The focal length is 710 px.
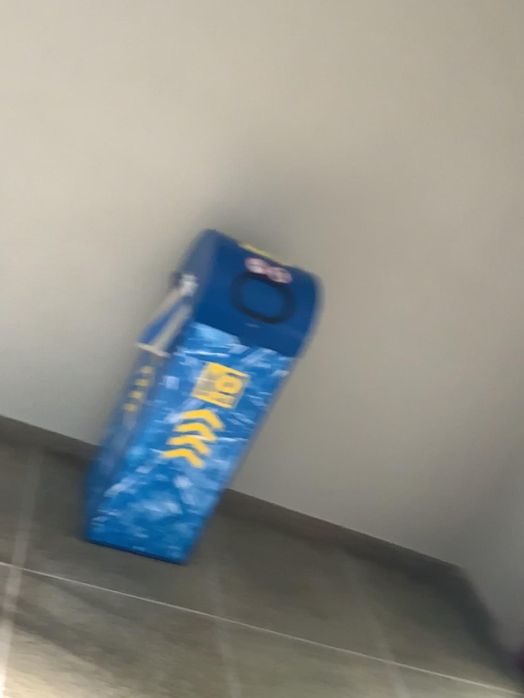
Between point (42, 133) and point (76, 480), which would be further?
point (76, 480)

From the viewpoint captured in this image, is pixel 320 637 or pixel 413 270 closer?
pixel 320 637

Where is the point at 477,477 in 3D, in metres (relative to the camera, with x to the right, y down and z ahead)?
(0.96, 0.57, 3.20)

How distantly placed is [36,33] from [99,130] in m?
0.34

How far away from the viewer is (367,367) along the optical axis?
2.87 m

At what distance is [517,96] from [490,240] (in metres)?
0.52

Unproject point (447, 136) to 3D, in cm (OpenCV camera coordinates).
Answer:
(66, -76, 255)

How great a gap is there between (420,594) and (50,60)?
252 centimetres

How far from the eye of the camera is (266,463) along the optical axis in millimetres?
2967

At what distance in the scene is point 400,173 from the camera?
258 centimetres

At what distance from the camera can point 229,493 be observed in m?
2.95

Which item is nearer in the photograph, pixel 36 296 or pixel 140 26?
pixel 140 26

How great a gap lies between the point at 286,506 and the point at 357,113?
1.62 metres

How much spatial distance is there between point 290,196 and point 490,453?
1484mm

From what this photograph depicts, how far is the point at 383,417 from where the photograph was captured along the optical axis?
9.75ft

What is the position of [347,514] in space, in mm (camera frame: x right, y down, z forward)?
(372, 721, 3132)

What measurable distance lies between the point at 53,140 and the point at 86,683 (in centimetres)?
163

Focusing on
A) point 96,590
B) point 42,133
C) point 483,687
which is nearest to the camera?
point 96,590

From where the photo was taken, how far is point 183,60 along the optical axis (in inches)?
90.4

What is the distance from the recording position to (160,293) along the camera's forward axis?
2587 millimetres

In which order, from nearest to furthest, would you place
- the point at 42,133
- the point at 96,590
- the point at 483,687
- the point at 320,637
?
the point at 96,590, the point at 42,133, the point at 320,637, the point at 483,687

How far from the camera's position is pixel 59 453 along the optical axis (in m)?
2.70

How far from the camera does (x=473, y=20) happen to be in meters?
2.41
